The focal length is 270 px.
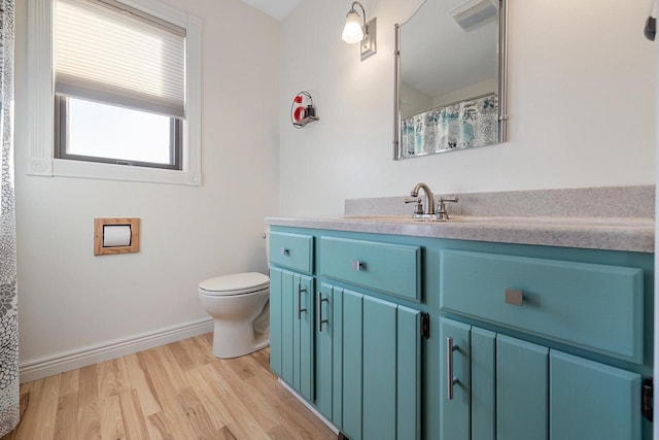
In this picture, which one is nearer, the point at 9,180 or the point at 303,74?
the point at 9,180

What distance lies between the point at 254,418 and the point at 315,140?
167 centimetres

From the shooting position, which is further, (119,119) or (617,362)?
(119,119)

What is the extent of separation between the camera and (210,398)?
1.30m

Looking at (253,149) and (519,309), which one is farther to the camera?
(253,149)

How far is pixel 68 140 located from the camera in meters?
1.57

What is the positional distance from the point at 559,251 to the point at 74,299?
2209 millimetres

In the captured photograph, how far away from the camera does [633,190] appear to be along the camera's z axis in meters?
0.79

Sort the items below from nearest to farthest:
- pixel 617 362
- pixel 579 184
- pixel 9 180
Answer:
1. pixel 617 362
2. pixel 579 184
3. pixel 9 180

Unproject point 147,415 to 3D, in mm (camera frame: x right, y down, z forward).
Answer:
(-804, 865, 1184)

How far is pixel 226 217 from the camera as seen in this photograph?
2.08 metres

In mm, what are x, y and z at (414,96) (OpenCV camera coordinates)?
(435, -632, 1370)

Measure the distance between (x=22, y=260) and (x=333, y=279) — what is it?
5.50 feet

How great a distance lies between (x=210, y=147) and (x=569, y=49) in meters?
2.02

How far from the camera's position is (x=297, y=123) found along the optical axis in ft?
6.70

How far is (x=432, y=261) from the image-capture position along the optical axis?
723 millimetres

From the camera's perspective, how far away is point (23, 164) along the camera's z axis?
1.39m

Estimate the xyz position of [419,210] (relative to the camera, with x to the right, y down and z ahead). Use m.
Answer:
(0.39, -0.04, 1.17)

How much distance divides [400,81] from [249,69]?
1.37 metres

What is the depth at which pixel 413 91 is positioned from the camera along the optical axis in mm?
1376

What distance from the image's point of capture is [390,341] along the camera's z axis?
81 cm

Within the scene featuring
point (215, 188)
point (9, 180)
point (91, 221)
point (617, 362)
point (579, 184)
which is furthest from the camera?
point (215, 188)

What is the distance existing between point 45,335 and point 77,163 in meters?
0.97
